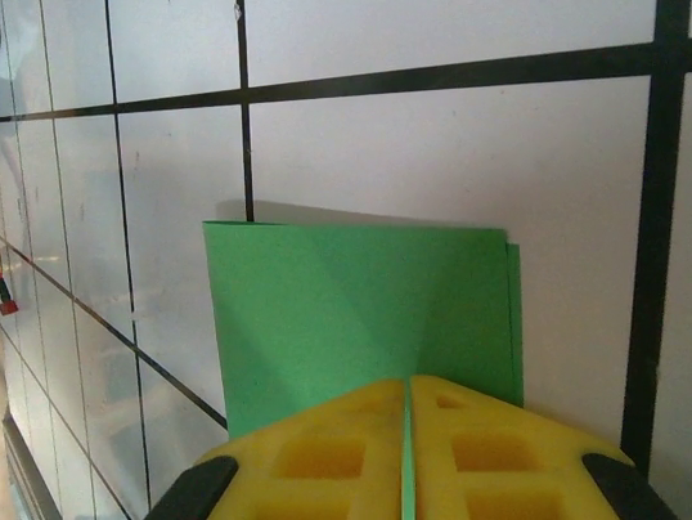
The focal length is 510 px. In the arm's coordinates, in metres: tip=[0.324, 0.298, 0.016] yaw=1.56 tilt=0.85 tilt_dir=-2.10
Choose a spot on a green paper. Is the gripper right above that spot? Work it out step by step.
Green paper: pixel (328, 310)
Where the gripper would land: (424, 396)
Error right in the image ≈ -0.025 m
Error up in the image ≈ 0.013 m
Image right, in the arm's axes = (cos(yaw), sin(yaw)) = (cos(1.56), sin(1.56)) = (0.011, 1.000)
Image up, in the arm's axes = (-sin(yaw), cos(yaw)) = (-1.000, 0.011)
Move = error right × image right + error up × image up = -0.025 × (0.011, 1.000) + 0.013 × (-1.000, 0.011) = (-0.013, -0.025) m
Goal = tip + move = (0.324, 0.298) + (-0.013, -0.025) = (0.311, 0.273) m
Distance to move = √((-0.013)² + (-0.025)²) = 0.028 m
Lined up (within 0.02 m)? 0.028 ≥ 0.02, so no
